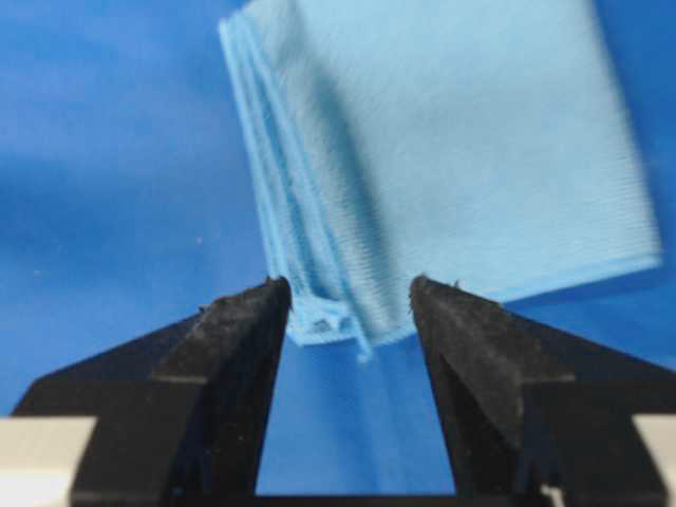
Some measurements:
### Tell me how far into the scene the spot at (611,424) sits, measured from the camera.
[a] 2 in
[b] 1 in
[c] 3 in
[c] 3 in

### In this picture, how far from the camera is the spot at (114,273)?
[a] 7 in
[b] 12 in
[b] 12 in

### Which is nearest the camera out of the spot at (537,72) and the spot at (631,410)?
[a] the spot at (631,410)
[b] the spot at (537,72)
[a] the spot at (631,410)

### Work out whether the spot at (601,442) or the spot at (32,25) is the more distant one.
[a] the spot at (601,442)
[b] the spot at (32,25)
[b] the spot at (32,25)

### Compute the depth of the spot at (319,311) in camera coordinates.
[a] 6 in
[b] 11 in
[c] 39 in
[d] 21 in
[b] 11 in

